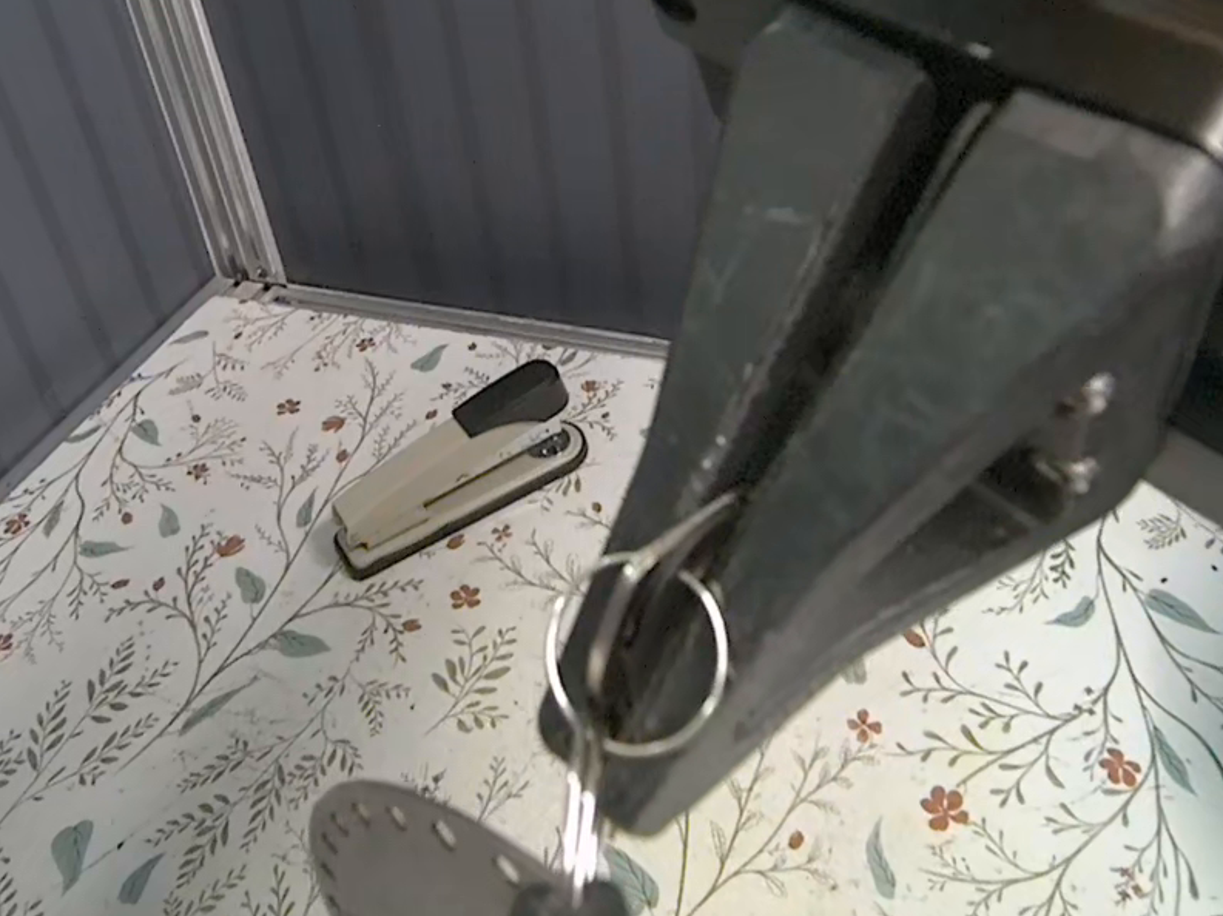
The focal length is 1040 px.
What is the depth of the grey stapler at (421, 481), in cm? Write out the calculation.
Real size ≈ 14.0 cm
Opposite edges: (336, 526), (562, 409)
Size in pixels = √((562 − 336)² + (526 − 409)²) = 254 px
Depth = focal length × real size / size in pixels = 1040 × 14.0 / 254 = 57.3 cm
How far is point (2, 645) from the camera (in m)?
0.56
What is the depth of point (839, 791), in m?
0.45
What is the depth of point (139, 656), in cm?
54.9
